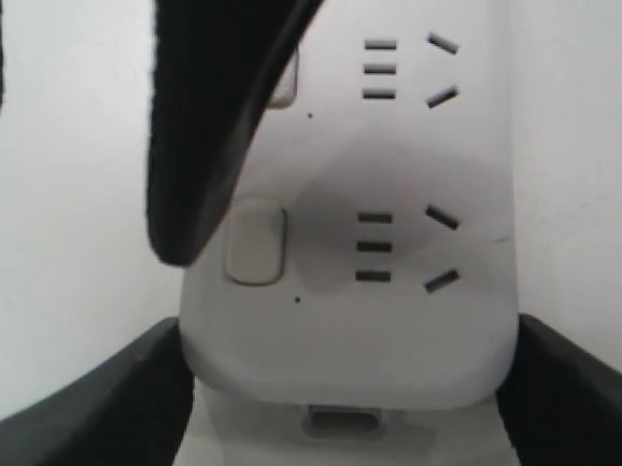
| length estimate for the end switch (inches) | 0.7 |
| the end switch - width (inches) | 0.5 |
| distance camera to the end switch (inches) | 4.1 |
